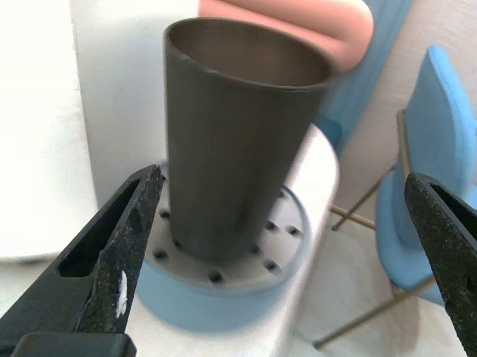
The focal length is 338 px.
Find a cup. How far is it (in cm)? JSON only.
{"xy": [232, 144], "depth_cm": 15.0}
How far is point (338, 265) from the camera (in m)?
1.283
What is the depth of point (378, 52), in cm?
103.9
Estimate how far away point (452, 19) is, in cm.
95.3
